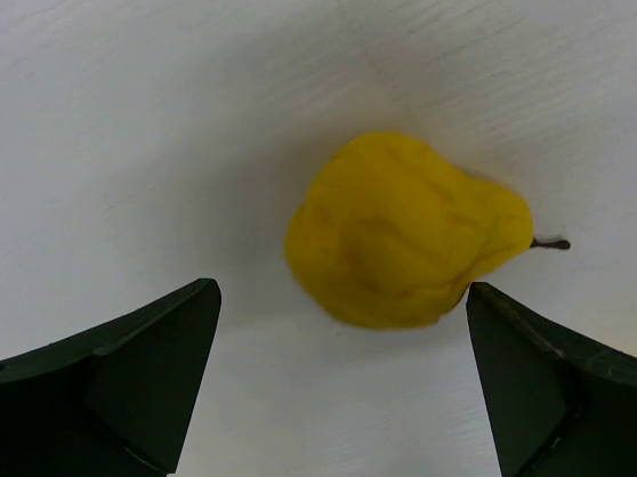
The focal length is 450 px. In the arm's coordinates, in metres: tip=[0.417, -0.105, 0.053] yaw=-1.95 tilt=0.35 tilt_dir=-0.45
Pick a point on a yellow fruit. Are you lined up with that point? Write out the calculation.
Yellow fruit: at (392, 235)
Where the gripper would land: (340, 290)
Error right in the picture ≈ 0.015 m
Error up in the picture ≈ 0.024 m
Picture right, in the arm's axes = (cos(yaw), sin(yaw)) = (cos(-1.95), sin(-1.95)) = (-0.370, -0.929)
Picture up, in the arm's axes = (-sin(yaw), cos(yaw)) = (0.929, -0.370)
Move = error right × picture right + error up × picture up = 0.015 × (-0.370, -0.929) + 0.024 × (0.929, -0.370) = (0.017, -0.023) m
Target = tip + move = (0.417, -0.105) + (0.017, -0.023) = (0.434, -0.128) m
Distance to move = √(0.017² + (-0.023)²) = 0.029 m
Lined up (within 0.02 m)? 0.029 ≥ 0.02, so no
